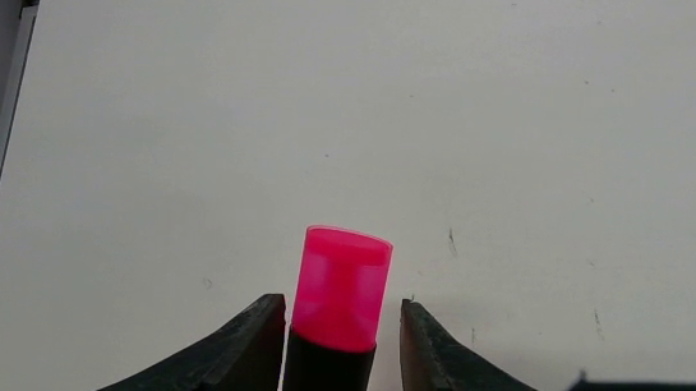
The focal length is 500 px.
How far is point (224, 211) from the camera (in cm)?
30.6
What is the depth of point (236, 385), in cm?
9.8
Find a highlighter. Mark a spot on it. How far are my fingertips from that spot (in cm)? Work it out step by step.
Where the fingertips would meet: at (338, 311), depth ≈ 14.9 cm
Highlighter: at (346, 263), depth ≈ 13.8 cm
Forward = object depth - fingertip depth = 13.8 - 14.9 = -1.1 cm
Right of the fingertips ≈ 0.3 cm
Down from the fingertips ≈ -1.4 cm
Distance = √(forward² + right² + down²) = √((-1.1)² + 0.3² + (-1.4)²) = 1.8 cm
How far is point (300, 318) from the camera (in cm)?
14.2
